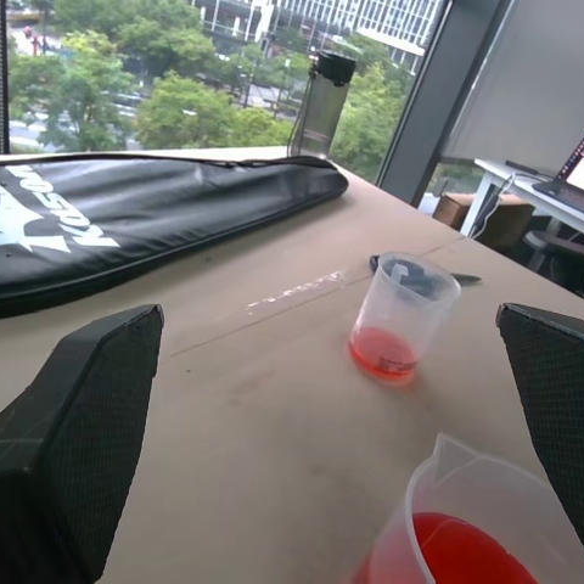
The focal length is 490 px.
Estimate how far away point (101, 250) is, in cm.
38.9
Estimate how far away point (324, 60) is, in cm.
75.7
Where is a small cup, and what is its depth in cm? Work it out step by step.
Position in the image: (399, 319)
Edges: (380, 379), (424, 260)
Size in the image = √((424 - 380)² + (379 - 260)²) = 127 px
Physical size ≈ 10.7 cm
Distance from the camera = focal length · physical size / size in the image = 490 · 10.7 / 127 = 41.3 cm
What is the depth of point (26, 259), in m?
0.352
